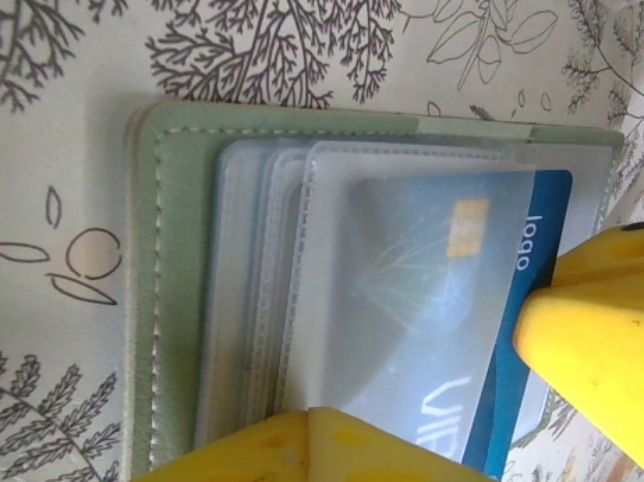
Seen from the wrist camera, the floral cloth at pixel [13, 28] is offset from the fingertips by 3 cm to the left.
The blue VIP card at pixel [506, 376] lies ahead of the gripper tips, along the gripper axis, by 3 cm.
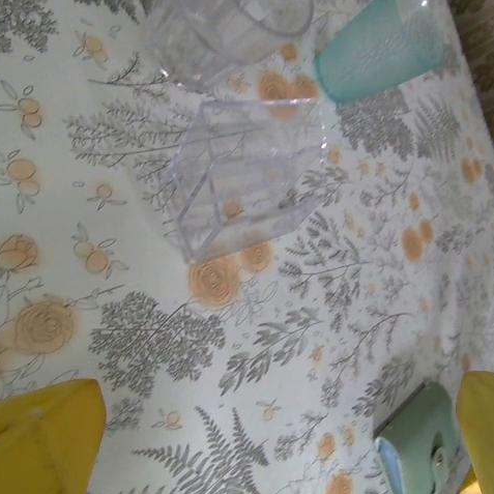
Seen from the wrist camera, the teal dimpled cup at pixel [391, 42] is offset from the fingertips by 9 cm to the right.
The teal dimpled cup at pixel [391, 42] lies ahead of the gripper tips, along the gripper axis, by 29 cm.
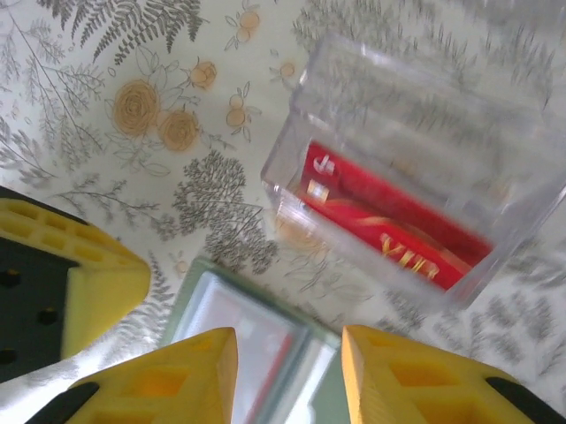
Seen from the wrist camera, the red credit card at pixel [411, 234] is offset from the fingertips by 5 cm to the right.
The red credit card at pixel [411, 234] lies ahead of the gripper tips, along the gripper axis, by 6 cm.
